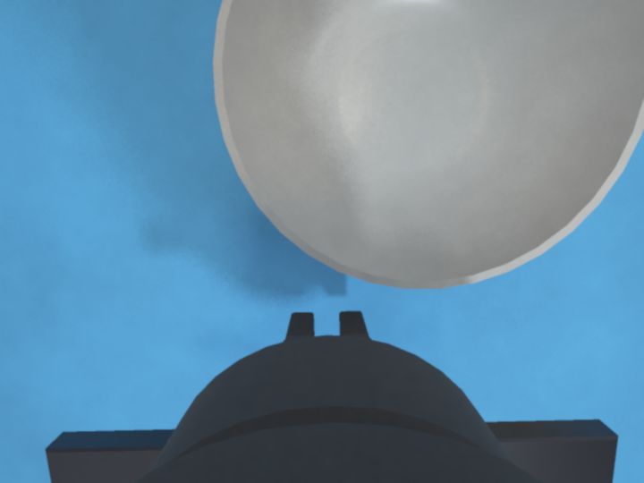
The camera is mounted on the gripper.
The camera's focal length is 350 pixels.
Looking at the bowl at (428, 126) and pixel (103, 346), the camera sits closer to the bowl at (428, 126).
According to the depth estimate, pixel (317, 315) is 7 inches from the camera.
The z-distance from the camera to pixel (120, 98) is 6 inches.
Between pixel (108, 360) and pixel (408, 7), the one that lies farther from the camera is pixel (108, 360).
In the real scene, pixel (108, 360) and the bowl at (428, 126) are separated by 8 inches, point to point.
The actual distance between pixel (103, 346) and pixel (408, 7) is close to 8 inches.
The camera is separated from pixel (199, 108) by 6 inches.
